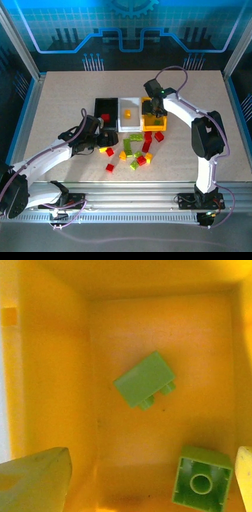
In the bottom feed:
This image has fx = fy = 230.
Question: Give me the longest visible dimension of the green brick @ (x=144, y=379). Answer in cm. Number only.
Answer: 3.1

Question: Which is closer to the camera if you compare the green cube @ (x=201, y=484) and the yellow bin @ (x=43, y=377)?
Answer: yellow bin

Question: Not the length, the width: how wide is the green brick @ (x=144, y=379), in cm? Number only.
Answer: 1.9

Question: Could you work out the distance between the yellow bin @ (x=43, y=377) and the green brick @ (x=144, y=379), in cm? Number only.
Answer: 5.3

